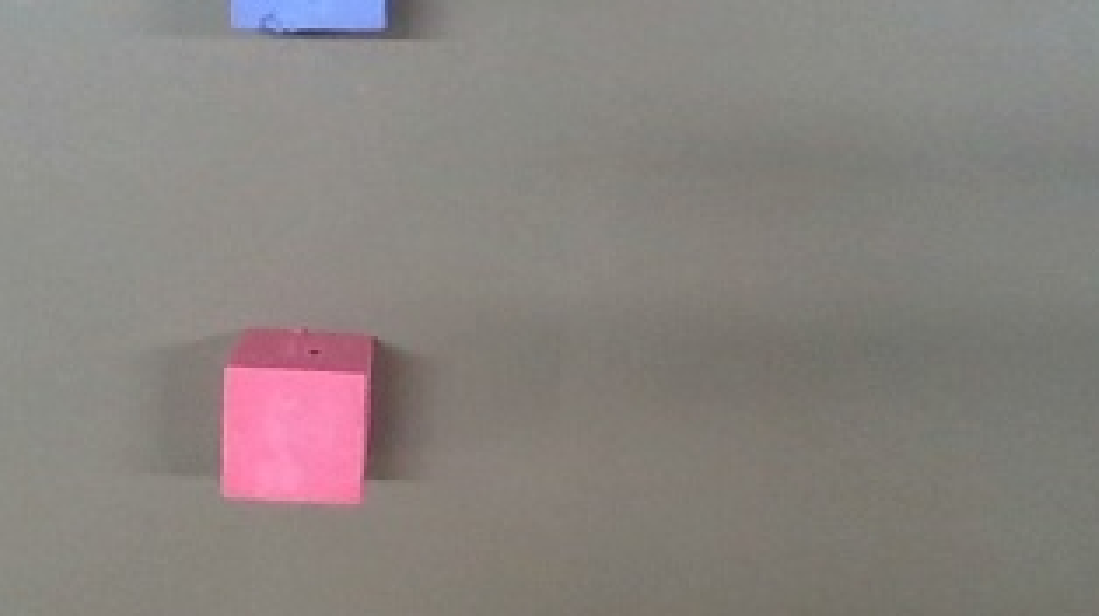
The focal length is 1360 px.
Would the pinkish-red block make it through a 80 millimeters-wide passage? -> yes
